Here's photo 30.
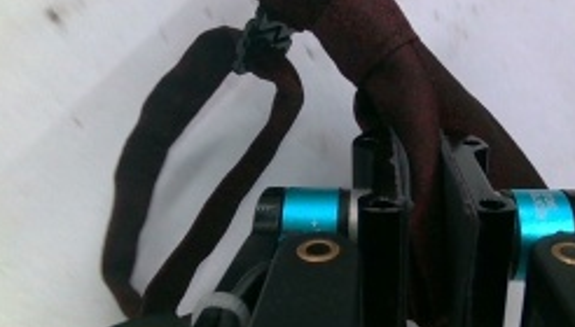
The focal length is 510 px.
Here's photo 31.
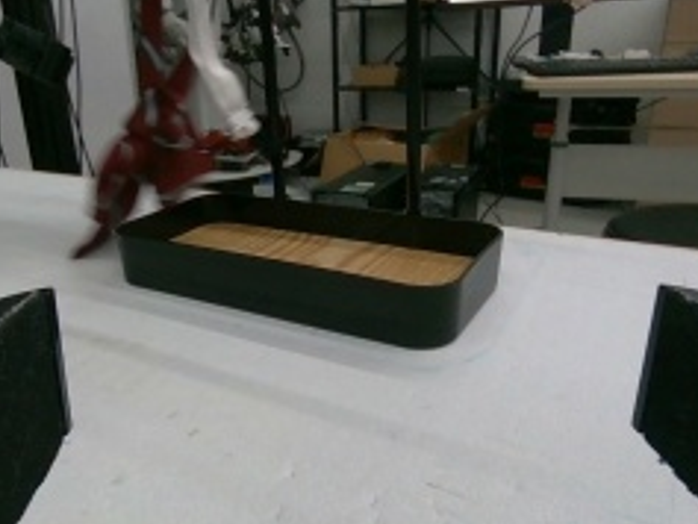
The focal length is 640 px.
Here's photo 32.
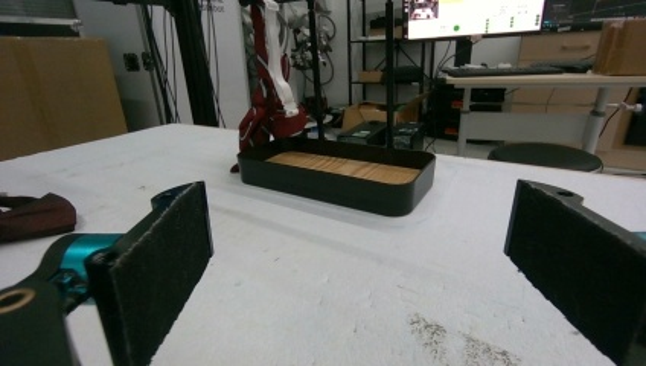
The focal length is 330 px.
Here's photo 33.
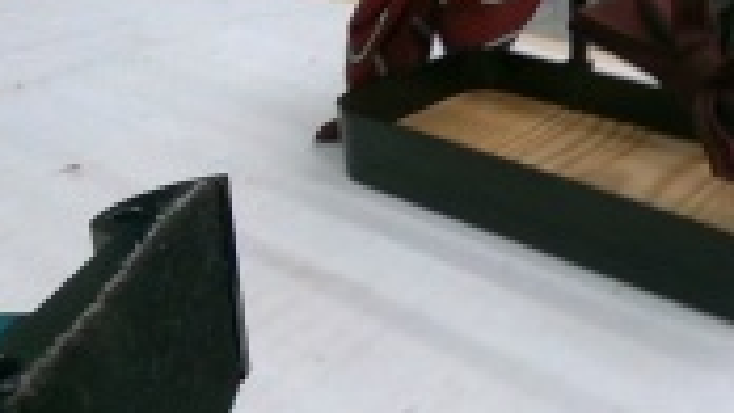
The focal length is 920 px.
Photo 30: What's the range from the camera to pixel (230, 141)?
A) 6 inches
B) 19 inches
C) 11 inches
A
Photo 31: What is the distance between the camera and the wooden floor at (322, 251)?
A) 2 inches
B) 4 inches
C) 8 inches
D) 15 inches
D
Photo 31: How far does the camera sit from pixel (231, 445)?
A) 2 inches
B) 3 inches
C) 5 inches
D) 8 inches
D
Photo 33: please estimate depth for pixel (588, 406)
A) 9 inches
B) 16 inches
A
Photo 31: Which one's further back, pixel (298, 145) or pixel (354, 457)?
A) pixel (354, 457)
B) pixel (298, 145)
B
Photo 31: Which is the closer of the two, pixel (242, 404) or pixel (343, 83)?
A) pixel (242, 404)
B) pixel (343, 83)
A
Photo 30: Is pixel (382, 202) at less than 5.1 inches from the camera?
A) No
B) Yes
B
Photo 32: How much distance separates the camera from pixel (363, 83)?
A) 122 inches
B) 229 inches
A
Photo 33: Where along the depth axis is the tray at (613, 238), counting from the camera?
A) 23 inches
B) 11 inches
B
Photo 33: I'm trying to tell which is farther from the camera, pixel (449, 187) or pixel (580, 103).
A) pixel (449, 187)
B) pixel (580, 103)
B
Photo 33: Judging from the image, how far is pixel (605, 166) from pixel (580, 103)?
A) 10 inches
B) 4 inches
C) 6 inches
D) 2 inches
D
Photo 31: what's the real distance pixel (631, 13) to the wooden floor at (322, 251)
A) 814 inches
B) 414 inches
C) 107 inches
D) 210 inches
C
